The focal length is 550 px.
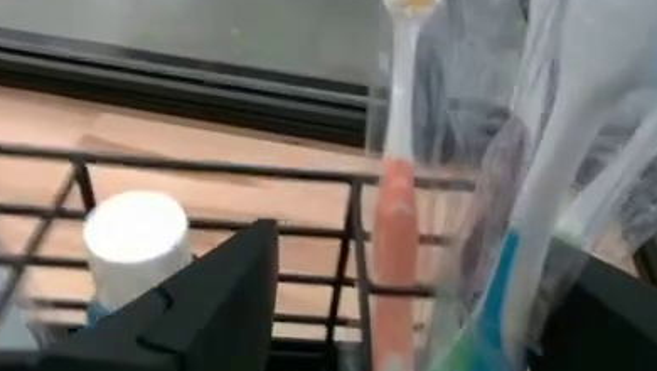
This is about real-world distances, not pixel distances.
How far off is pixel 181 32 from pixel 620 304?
2.258 metres

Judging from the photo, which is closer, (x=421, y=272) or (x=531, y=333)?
(x=531, y=333)

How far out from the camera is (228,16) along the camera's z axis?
2.297 m

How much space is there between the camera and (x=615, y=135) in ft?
0.214

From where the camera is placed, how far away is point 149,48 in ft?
6.684

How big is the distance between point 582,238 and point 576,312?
1.2cm

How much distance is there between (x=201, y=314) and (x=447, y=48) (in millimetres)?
87

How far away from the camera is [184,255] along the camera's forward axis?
0.417 feet

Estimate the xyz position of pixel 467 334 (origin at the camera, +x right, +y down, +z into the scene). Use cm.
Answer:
(2.1, 2.2, 8.2)

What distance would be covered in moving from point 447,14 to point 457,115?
0.93 inches

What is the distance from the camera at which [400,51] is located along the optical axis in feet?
0.444

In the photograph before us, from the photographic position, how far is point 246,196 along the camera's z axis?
0.918 feet

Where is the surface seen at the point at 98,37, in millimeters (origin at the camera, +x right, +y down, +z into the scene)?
(-877, -564, 2065)

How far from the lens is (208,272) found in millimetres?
82

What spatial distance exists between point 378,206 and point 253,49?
2.054 m

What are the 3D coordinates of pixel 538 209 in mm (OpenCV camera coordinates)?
(27, 3, 71)

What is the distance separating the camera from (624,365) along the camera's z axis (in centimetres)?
6.8

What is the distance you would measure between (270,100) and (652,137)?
26.8cm

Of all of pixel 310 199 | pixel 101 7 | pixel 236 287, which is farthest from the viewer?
pixel 101 7

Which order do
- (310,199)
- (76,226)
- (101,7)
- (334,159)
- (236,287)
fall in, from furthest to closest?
(101,7) → (334,159) → (310,199) → (76,226) → (236,287)

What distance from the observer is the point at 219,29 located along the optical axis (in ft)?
7.228

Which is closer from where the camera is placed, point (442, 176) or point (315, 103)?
point (442, 176)

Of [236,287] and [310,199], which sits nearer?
[236,287]
